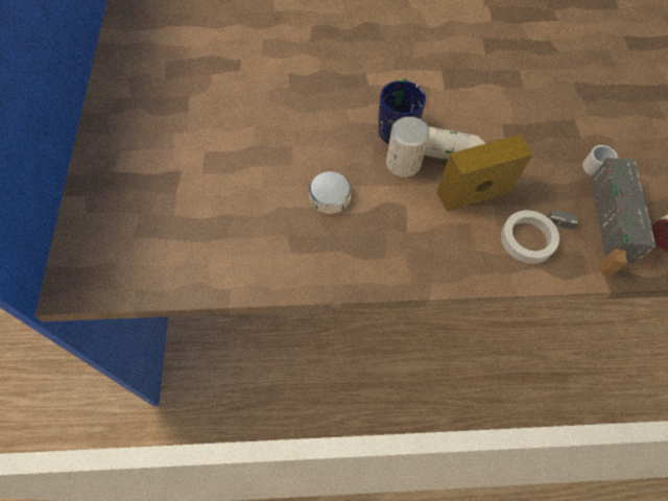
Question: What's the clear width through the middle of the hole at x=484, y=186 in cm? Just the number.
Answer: 3.7

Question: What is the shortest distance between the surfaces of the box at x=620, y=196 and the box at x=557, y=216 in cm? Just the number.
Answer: 5.2

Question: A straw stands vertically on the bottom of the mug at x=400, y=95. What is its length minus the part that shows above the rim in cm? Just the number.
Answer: 10.5

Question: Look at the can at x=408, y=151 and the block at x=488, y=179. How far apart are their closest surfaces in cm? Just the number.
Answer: 6.0

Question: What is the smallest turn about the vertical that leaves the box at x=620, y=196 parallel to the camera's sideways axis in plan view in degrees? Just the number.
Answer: 86

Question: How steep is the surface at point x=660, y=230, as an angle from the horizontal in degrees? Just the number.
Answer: 90

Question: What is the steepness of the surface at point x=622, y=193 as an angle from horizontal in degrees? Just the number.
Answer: 0

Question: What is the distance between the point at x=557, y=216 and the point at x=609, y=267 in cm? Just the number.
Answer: 13.5

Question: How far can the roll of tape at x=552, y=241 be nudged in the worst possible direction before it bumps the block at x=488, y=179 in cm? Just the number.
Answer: 5.6

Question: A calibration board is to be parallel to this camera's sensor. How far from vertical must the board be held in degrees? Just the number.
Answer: 63

